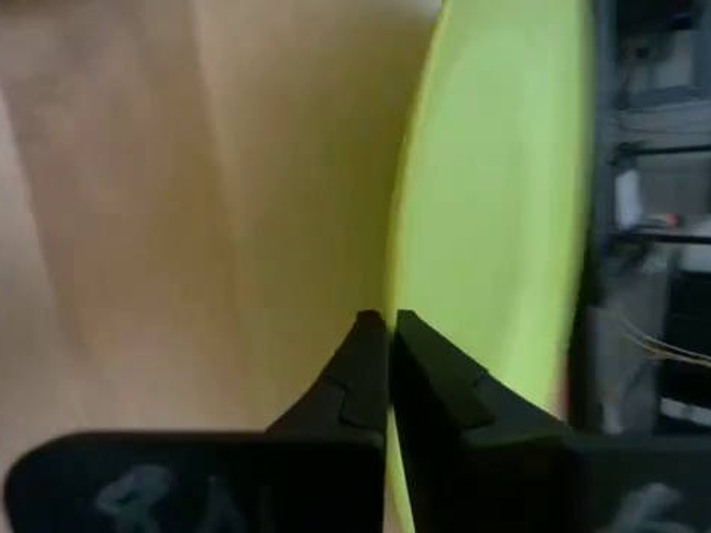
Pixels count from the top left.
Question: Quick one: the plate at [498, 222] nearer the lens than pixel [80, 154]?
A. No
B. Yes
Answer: A

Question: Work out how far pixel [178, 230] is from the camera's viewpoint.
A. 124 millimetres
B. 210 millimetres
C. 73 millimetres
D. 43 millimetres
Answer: A

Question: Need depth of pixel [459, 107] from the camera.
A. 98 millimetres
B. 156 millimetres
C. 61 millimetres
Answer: B

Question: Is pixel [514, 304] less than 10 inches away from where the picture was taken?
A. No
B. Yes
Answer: B

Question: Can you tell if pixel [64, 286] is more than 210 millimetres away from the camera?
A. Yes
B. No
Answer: B

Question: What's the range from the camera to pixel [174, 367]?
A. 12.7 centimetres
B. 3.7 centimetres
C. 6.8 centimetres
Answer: A

